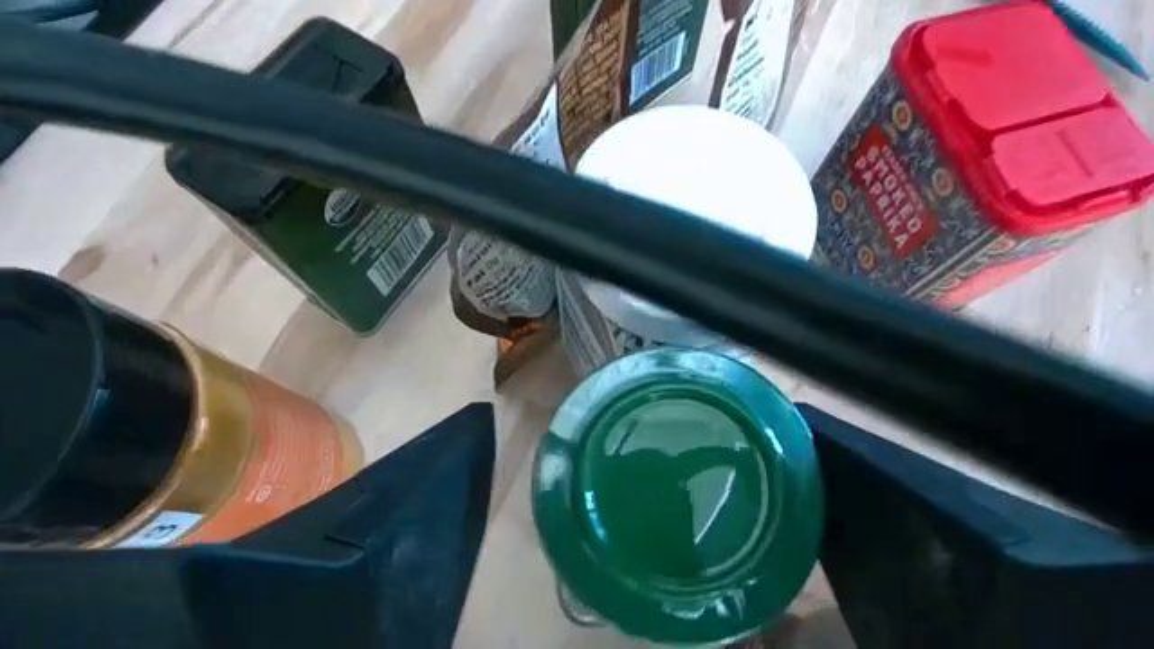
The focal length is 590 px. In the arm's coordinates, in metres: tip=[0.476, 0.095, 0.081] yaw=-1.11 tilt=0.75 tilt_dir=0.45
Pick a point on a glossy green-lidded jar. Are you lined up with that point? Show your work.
Glossy green-lidded jar: pixel (680, 473)
Going straight down, the gripper lands at: (643, 426)
Gap right in the picture ≈ 0.003 m
Gap up in the picture ≈ -0.012 m
Picture right, in the arm's axes = (cos(yaw), sin(yaw)) = (cos(-1.11), sin(-1.11)) = (0.445, -0.896)
Picture up, in the arm's axes = (-sin(yaw), cos(yaw)) = (0.896, 0.445)
Move = gap right · picture right + gap up · picture up = 0.003 · (0.445, -0.896) + (-0.012) · (0.896, 0.445) = (-0.009, -0.008) m
Target = tip + move = (0.476, 0.095) + (-0.009, -0.008) = (0.467, 0.087) m
Distance to move = √((-0.009)² + (-0.008)²) = 0.012 m
Lined up (within 0.02 m)? 0.012 < 0.02, so yes
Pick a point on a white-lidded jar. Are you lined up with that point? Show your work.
White-lidded jar: pixel (695, 181)
Going straight down, the gripper lands at: (643, 426)
Gap right in the picture ≈ 0.009 m
Gap up in the picture ≈ 0.040 m
Picture right, in the arm's axes = (cos(yaw), sin(yaw)) = (cos(-1.11), sin(-1.11)) = (0.445, -0.896)
Picture up, in the arm's axes = (-sin(yaw), cos(yaw)) = (0.896, 0.445)
Move = gap right · picture right + gap up · picture up = 0.009 · (0.445, -0.896) + 0.040 · (0.896, 0.445) = (0.040, 0.010) m
Target = tip + move = (0.476, 0.095) + (0.040, 0.010) = (0.516, 0.105) m
Distance to move = √(0.040² + 0.010²) = 0.041 m
Lined up (within 0.02 m)? 0.041 ≥ 0.02, so no
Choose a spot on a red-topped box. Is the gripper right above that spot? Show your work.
Red-topped box: pixel (983, 154)
Going straight down, the gripper lands at: (643, 426)
Gap right in the picture ≈ 0.086 m
Gap up in the picture ≈ 0.069 m
Picture right, in the arm's axes = (cos(yaw), sin(yaw)) = (cos(-1.11), sin(-1.11)) = (0.445, -0.896)
Picture up, in the arm's axes = (-sin(yaw), cos(yaw)) = (0.896, 0.445)
Move = gap right · picture right + gap up · picture up = 0.086 · (0.445, -0.896) + 0.069 · (0.896, 0.445) = (0.100, -0.046) m
Target = tip + move = (0.476, 0.095) + (0.100, -0.046) = (0.576, 0.049) m
Distance to move = √(0.100² + (-0.046)²) = 0.110 m
Lined up (within 0.02 m)? 0.110 ≥ 0.02, so no
